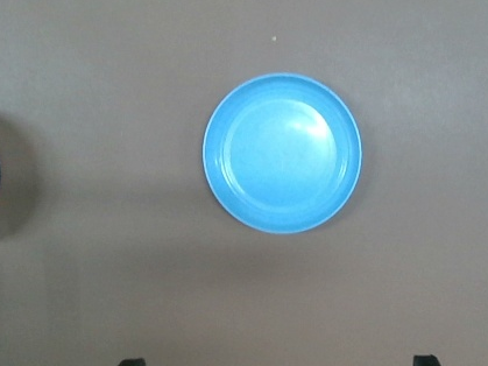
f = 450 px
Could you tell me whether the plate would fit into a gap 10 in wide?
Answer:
Yes.
